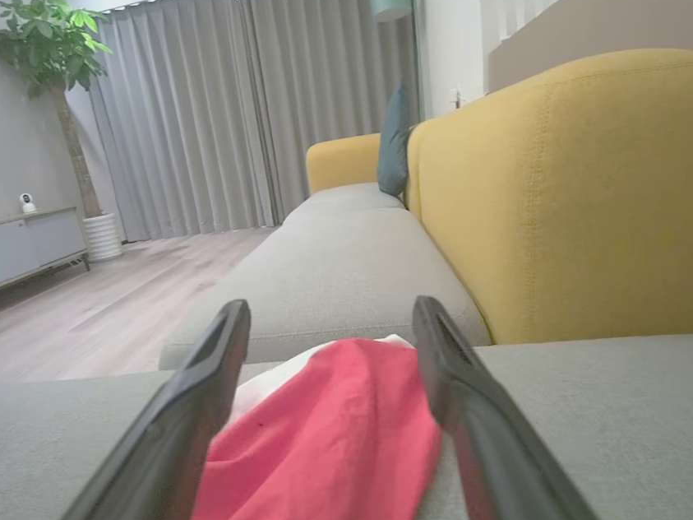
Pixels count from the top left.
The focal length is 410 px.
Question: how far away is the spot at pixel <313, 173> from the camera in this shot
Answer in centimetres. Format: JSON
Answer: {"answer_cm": 291.7}

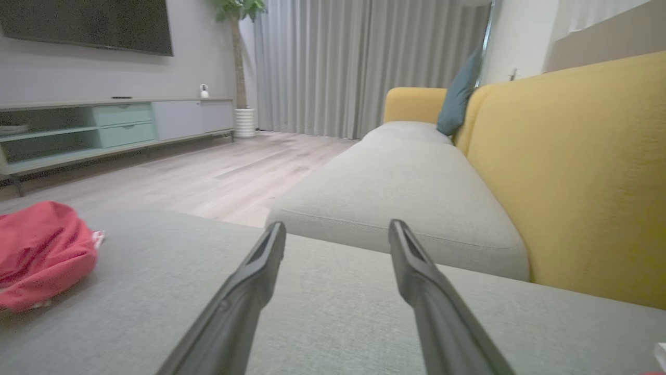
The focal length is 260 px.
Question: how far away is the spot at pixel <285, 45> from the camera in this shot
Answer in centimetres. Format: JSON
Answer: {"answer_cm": 350.5}

